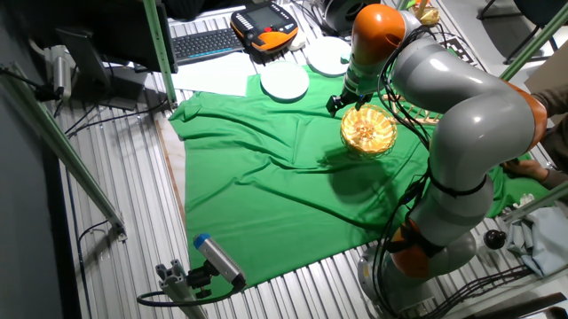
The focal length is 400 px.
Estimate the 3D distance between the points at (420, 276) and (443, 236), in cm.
13.9
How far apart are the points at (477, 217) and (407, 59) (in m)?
0.366
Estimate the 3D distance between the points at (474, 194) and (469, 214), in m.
0.066
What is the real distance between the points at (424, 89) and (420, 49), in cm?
9.5
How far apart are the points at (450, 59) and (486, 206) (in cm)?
31.1
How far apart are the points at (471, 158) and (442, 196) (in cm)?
15.4
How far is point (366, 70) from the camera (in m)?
1.078
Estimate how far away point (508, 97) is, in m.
0.729
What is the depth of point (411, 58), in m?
0.863
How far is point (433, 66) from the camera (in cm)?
82.9
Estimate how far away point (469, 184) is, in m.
0.767
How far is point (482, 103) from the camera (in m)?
0.731
